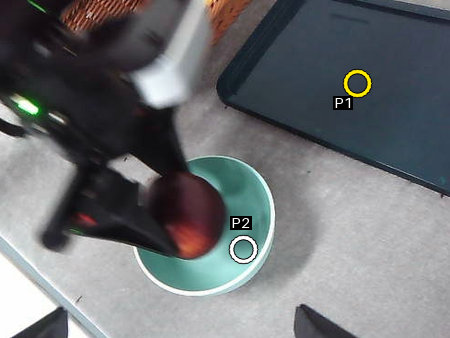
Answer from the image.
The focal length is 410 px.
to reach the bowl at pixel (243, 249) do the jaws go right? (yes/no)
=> Yes
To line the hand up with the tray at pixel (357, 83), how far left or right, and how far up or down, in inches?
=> Right: 6.3 inches, up: 2.0 inches
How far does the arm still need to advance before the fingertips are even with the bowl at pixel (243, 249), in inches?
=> Approximately 8.3 inches
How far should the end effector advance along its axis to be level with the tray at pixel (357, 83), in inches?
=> Approximately 11.7 inches
